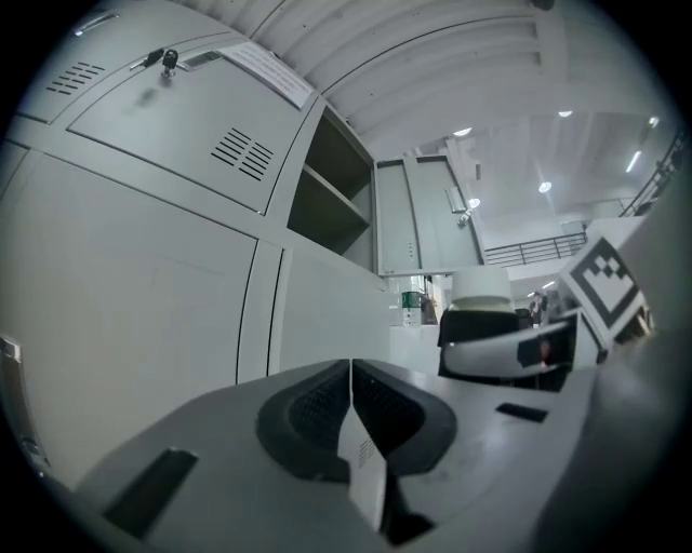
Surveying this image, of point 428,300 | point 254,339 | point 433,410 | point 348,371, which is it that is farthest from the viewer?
point 428,300

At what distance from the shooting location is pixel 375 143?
3.613 ft

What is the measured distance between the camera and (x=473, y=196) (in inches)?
153.71

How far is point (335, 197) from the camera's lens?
0.384m

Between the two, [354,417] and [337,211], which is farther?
[337,211]

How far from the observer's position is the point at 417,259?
0.363 metres

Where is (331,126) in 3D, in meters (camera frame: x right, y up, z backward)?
(-0.047, 0.434, -0.369)

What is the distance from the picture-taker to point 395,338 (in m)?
0.392

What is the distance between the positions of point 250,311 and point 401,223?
396mm

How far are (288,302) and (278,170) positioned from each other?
0.582 feet

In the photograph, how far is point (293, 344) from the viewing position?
0.521 feet

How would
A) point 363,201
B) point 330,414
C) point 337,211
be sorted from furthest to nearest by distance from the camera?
point 363,201
point 337,211
point 330,414

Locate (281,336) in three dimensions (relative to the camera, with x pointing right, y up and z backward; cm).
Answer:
(-6.5, -5.8, -14.9)

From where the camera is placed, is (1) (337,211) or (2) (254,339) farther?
(1) (337,211)

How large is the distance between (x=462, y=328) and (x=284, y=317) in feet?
0.540

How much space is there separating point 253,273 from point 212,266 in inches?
1.58

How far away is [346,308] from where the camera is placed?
24.6 cm

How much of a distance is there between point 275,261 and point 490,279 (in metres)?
0.219

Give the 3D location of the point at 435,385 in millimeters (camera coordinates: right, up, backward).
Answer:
(42, -52, -65)

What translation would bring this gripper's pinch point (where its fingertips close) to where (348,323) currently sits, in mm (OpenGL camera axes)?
(-7, -18, -135)

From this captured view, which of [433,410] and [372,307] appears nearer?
[433,410]

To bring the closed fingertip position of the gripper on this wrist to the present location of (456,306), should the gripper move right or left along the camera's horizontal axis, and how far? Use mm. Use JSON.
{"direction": "right", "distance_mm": 95}

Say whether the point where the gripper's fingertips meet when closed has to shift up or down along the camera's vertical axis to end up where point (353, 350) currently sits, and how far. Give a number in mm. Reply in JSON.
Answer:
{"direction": "down", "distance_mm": 62}

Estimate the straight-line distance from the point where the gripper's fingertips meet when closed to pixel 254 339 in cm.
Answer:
10.3

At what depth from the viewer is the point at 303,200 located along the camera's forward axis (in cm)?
39.6

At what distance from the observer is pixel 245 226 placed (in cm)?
14.9

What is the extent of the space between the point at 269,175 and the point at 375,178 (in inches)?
15.47
